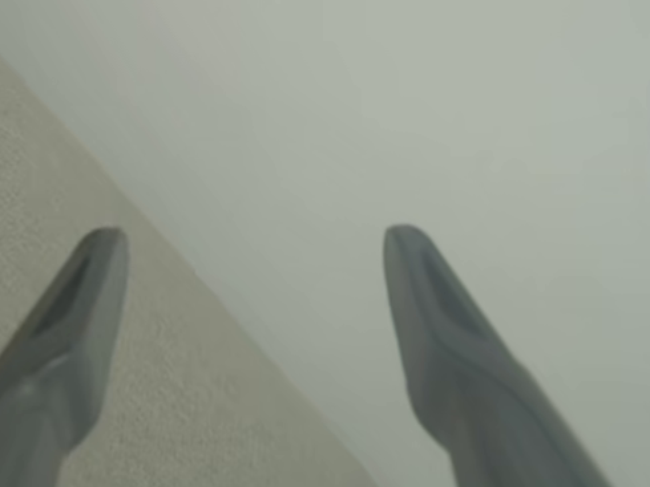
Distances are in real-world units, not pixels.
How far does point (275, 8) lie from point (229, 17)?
1.67 inches

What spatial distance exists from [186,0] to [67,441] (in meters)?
0.541

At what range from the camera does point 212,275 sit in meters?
0.694

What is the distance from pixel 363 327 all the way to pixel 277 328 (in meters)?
0.098

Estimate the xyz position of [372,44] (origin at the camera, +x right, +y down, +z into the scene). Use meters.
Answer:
(0.043, -0.184, 0.592)

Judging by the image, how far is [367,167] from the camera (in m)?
0.651

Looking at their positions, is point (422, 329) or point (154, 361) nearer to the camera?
point (422, 329)

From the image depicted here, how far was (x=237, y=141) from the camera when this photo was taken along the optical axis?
0.624 m

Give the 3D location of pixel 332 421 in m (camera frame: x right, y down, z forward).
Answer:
(0.008, 0.217, 0.811)

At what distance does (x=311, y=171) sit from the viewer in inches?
25.50

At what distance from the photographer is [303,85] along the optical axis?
60.4 centimetres

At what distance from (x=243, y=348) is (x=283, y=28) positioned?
288 millimetres

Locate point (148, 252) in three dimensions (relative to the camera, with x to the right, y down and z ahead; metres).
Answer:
(-0.119, 0.006, 0.432)

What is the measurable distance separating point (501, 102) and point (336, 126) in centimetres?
16.1

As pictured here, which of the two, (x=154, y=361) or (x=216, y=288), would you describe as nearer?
(x=154, y=361)

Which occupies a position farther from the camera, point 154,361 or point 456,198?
point 456,198

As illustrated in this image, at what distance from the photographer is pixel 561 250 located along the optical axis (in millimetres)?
720

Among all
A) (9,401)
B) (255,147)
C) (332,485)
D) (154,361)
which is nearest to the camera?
(9,401)

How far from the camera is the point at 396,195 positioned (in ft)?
2.195

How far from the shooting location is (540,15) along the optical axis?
0.596 meters

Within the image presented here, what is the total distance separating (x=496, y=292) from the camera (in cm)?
73.8

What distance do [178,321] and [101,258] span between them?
33.0 centimetres

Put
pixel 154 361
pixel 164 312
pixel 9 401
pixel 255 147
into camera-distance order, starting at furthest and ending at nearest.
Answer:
pixel 255 147
pixel 164 312
pixel 154 361
pixel 9 401
